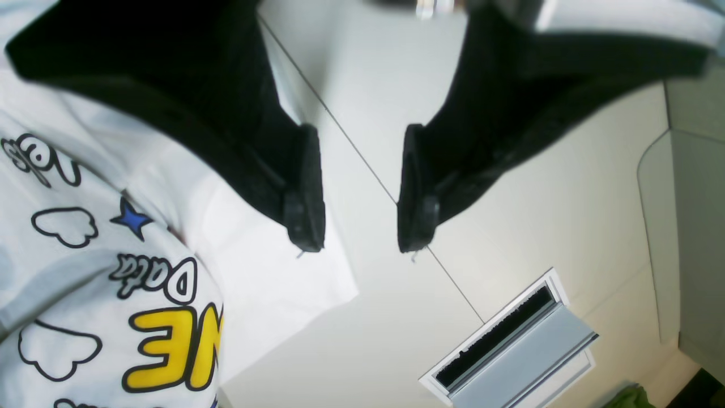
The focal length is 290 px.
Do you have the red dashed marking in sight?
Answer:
No.
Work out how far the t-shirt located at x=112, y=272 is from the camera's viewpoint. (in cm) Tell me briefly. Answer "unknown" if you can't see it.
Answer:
The camera is 20.9 centimetres from the t-shirt located at x=112, y=272.
